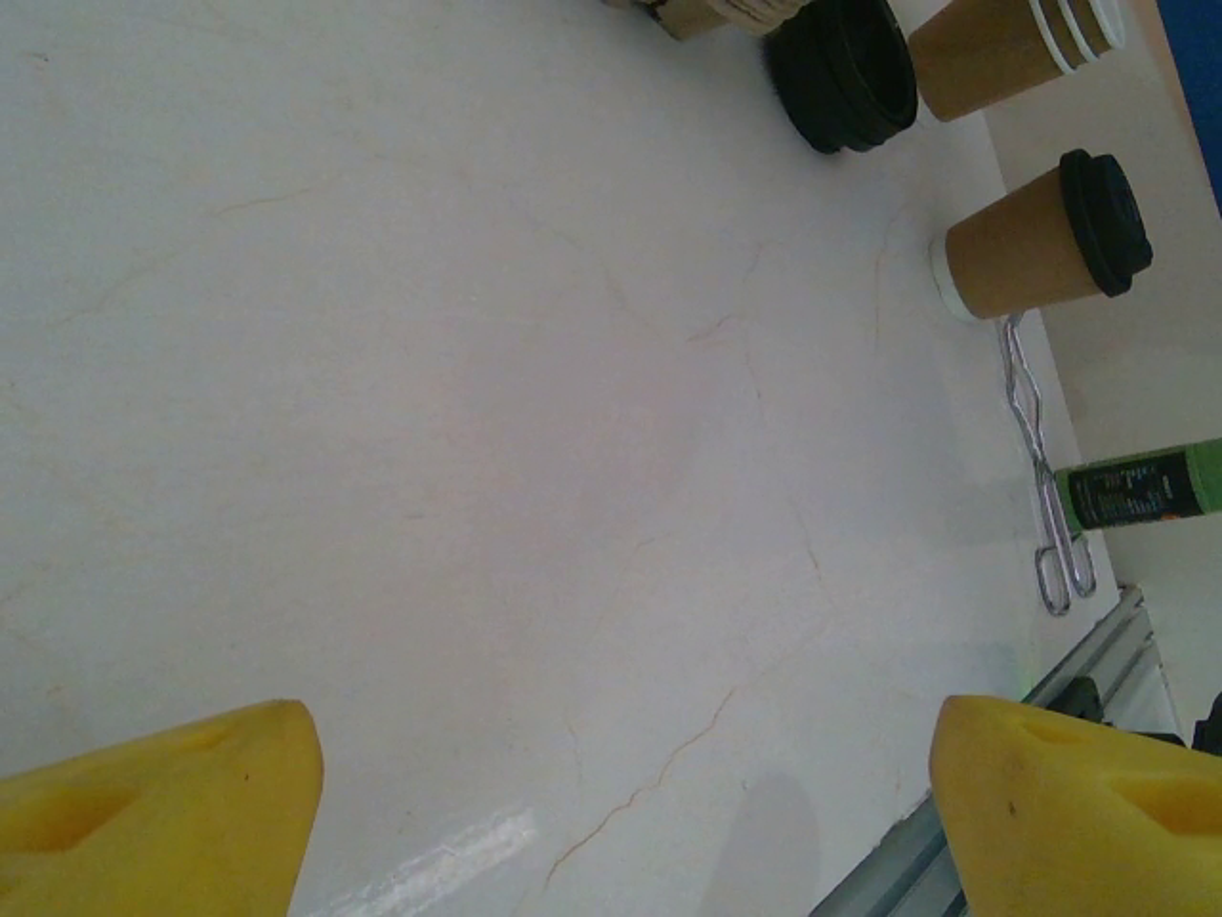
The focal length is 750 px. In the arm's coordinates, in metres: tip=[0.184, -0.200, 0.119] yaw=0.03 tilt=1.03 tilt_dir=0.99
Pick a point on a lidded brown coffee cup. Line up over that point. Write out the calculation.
Lidded brown coffee cup: at (1041, 239)
Spot straight below the gripper: (295, 730)
Gap right in the image ≈ 0.363 m
Gap up in the image ≈ 0.258 m
Image right, in the arm's axes = (cos(yaw), sin(yaw)) = (cos(0.03), sin(0.03)) = (1.000, 0.030)
Image up, in the arm's axes = (-sin(yaw), cos(yaw)) = (-0.030, 1.000)
Move = gap right × image right + gap up × image up = 0.363 × (1.000, 0.030) + 0.258 × (-0.030, 1.000) = (0.355, 0.269) m
Target = tip + move = (0.184, -0.200) + (0.355, 0.269) = (0.539, 0.069) m
Length of the move = √(0.355² + 0.269²) = 0.445 m
Already lined up (within 0.02 m)? 0.445 ≥ 0.02, so no
